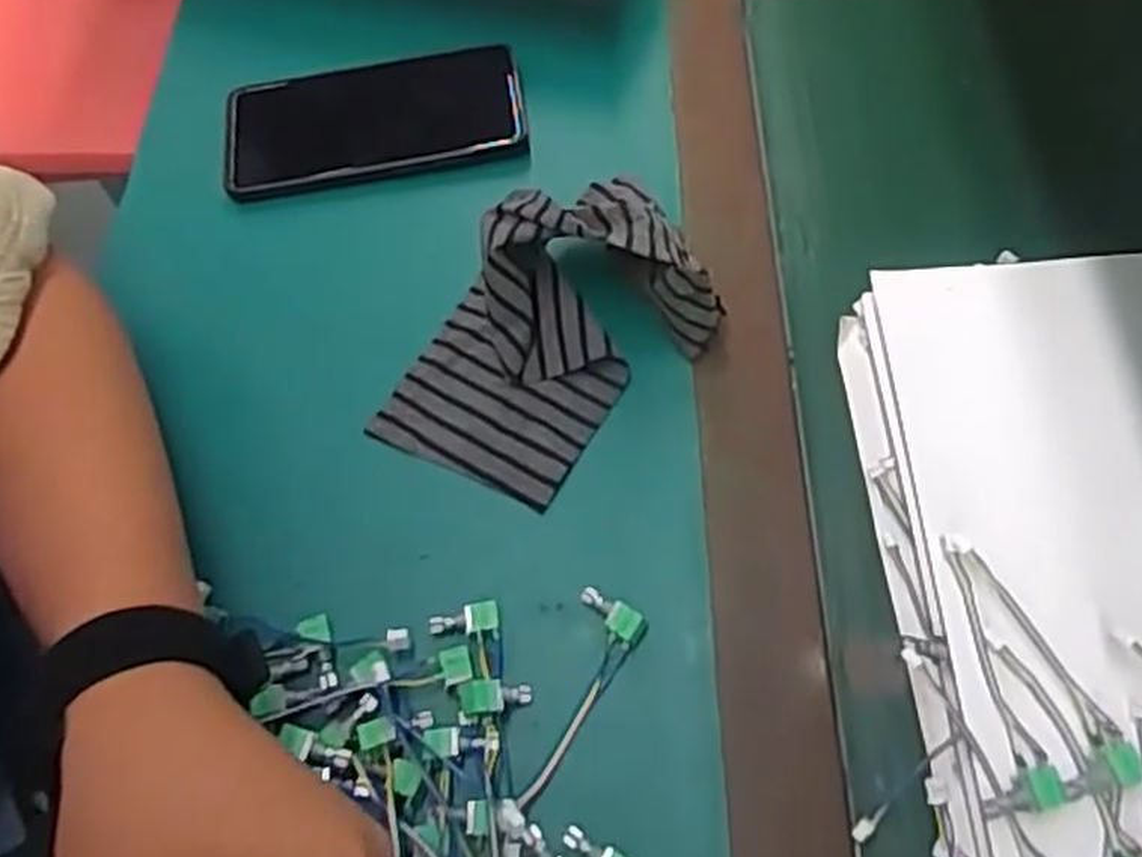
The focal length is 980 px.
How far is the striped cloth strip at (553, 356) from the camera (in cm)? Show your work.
Edge pixels: (641, 187), (476, 482)
Actual size parallel to the image plane ≈ 15.2 cm
Size in pixels = √((641 − 476)² + (482 − 187)²) = 338 px
Distance = focal length × actual size / size in pixels = 980 × 15.2 / 338 = 44.1 cm
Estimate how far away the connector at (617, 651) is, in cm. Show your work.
Edge pixels: (597, 587), (522, 811)
Actual size parallel to the image plane ≈ 9.0 cm
Size in pixels = √((597 − 522)² + (811 − 587)²) = 236 px
Distance = focal length × actual size / size in pixels = 980 × 9.0 / 236 = 37.4 cm
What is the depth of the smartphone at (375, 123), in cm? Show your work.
Edge pixels: (224, 149), (522, 98)
Actual size parallel to the image plane ≈ 16.6 cm
Size in pixels = √((522 − 224)² + (149 − 98)²) = 302 px
Distance = focal length × actual size / size in pixels = 980 × 16.6 / 302 = 53.9 cm
